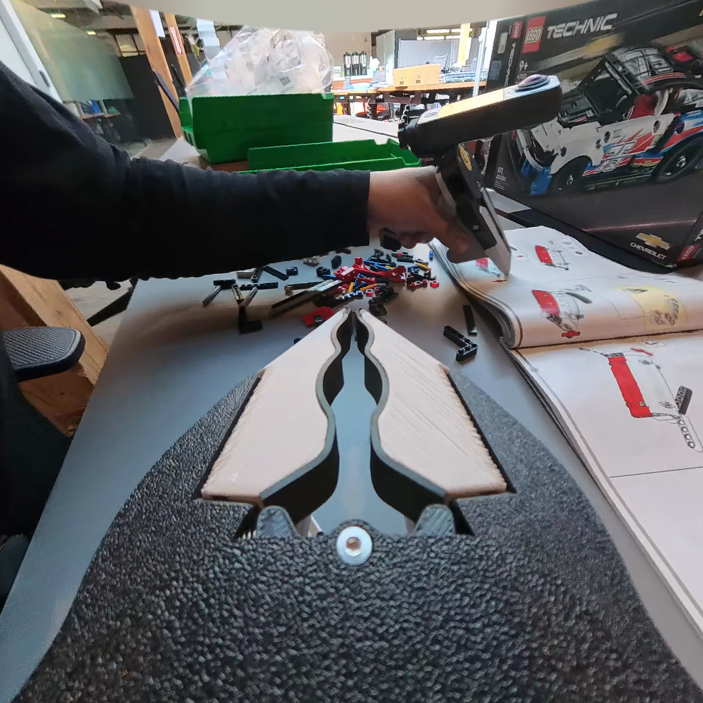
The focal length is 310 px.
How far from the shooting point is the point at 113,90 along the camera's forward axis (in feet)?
15.657

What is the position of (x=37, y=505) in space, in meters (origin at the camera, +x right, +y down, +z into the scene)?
(-0.208, 0.102, 0.217)

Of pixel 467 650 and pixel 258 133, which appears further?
pixel 258 133

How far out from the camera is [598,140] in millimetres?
421

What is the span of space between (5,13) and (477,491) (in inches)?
226.23

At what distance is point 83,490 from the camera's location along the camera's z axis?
0.209 meters

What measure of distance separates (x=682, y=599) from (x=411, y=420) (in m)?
0.184

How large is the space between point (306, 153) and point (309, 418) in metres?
0.661

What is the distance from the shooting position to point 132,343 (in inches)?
12.75

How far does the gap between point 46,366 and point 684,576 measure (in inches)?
19.77

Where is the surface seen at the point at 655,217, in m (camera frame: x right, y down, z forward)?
(0.374, -0.165, 0.374)

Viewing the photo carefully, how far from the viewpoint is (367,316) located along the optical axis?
0.127 m

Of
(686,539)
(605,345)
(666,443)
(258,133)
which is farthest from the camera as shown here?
(258,133)

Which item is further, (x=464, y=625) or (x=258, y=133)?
(x=258, y=133)

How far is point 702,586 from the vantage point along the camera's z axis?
0.151m

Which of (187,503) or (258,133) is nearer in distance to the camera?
(187,503)

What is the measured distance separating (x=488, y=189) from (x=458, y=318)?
1.629 ft

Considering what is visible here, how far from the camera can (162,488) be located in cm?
6.6

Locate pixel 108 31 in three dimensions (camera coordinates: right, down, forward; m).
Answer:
(-3.568, -4.737, 4.603)

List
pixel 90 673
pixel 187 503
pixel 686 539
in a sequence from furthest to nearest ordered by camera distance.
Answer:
pixel 686 539 > pixel 187 503 > pixel 90 673

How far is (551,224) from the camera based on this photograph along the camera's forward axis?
0.498 m

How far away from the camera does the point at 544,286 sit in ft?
1.046

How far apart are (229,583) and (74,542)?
20.9 centimetres
